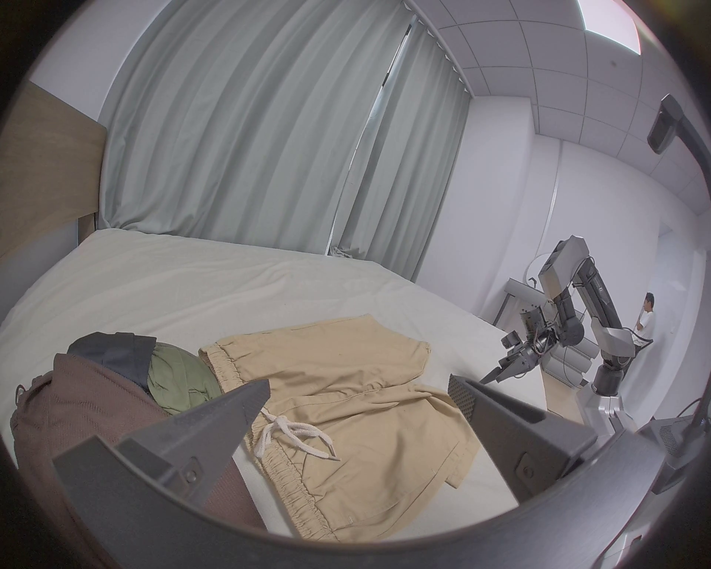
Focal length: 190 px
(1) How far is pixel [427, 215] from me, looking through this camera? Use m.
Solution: 2.01 m.
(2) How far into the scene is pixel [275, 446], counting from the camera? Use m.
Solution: 0.17 m.
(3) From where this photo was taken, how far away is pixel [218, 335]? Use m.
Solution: 0.31 m.
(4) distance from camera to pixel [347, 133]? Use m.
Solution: 1.09 m.
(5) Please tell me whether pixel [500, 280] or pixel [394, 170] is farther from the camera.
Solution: Pixel [500, 280].
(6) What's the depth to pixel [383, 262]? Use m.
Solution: 1.95 m.
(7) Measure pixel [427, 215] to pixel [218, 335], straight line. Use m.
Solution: 2.19 m.
